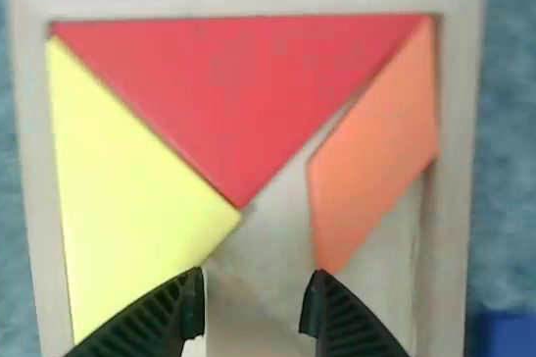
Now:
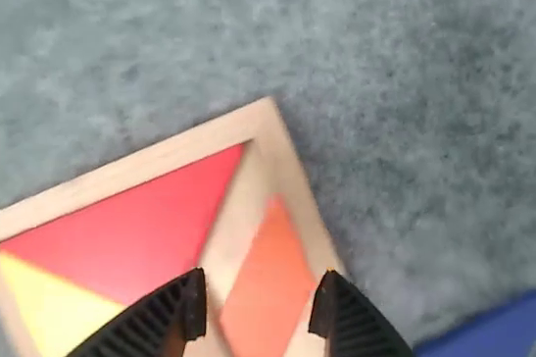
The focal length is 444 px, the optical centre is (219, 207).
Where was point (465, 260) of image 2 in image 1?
out of view
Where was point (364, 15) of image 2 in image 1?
out of view
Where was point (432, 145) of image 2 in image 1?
out of view
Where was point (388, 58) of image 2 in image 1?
out of view
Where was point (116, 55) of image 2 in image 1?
out of view
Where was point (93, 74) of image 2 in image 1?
out of view
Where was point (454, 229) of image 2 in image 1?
out of view
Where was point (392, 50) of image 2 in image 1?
out of view
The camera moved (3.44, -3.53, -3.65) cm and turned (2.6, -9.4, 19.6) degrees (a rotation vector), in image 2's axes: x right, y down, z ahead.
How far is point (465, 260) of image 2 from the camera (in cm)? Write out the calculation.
In image 1: out of view, so can't triangulate
Depth ≈ 15.3 cm
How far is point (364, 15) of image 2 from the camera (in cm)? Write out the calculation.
In image 1: out of view, so can't triangulate
Depth ≈ 14.7 cm
